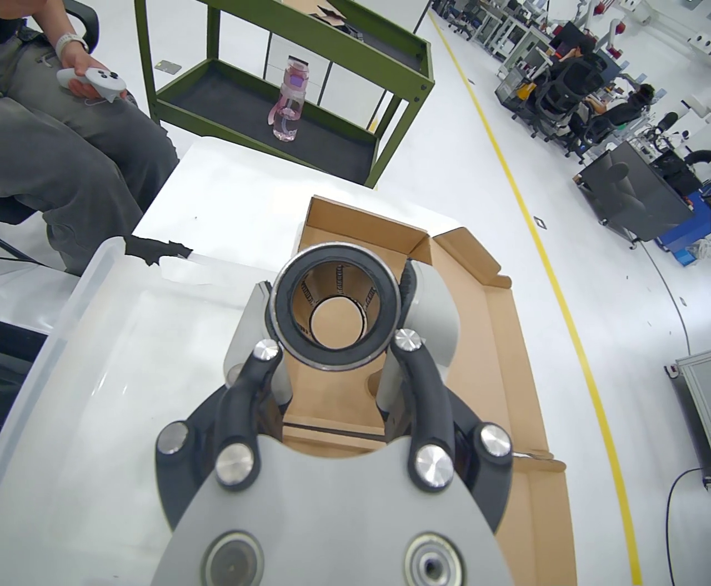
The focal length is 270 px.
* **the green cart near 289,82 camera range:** 0.723 m
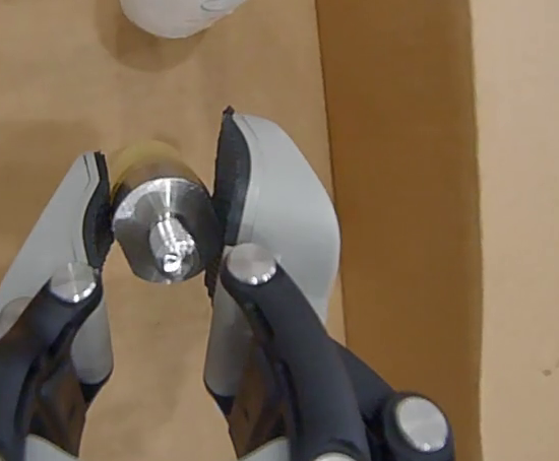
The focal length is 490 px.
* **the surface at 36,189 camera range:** 0.160 m
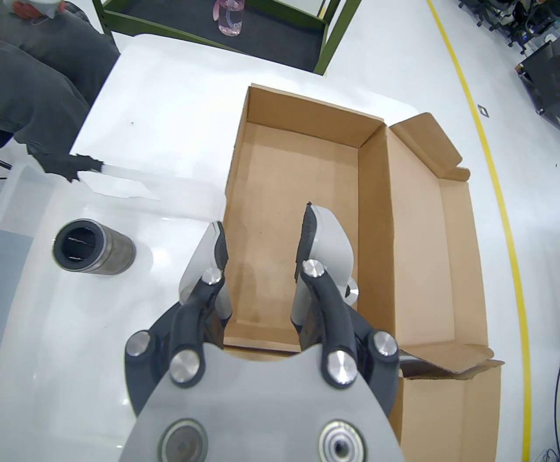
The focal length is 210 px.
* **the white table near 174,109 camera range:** 0.332 m
